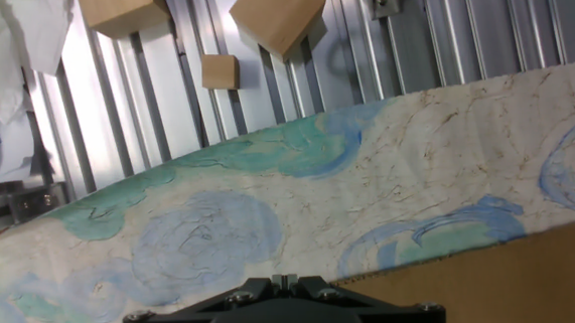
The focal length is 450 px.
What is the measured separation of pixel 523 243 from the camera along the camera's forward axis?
0.449 metres

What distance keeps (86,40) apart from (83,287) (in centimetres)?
24.5

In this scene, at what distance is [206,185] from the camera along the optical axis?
1.487ft

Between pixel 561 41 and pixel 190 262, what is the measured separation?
0.425 metres

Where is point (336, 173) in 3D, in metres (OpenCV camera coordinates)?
(0.049, 0.012, 0.452)

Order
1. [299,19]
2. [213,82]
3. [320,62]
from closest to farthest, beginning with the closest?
[299,19] < [213,82] < [320,62]

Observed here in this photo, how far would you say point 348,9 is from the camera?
442mm

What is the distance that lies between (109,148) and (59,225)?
0.301 ft

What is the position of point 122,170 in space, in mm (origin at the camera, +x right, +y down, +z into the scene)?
(-165, 9, 457)

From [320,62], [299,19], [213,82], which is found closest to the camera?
[299,19]

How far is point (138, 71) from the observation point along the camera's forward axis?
450 millimetres

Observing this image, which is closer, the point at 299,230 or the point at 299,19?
the point at 299,19

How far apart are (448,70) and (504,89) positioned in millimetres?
56

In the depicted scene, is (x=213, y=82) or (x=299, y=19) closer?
(x=299, y=19)

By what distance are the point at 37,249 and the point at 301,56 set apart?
32.5cm

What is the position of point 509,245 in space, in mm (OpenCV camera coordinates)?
(219, 83, 450)

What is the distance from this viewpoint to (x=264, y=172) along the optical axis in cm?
45.2

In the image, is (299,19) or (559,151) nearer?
(299,19)

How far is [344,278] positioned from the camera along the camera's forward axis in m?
0.460

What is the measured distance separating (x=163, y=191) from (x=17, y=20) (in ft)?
0.707

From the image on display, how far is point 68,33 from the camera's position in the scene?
448 mm

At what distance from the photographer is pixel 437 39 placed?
0.443 meters

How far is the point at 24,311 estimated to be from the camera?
1.531 ft
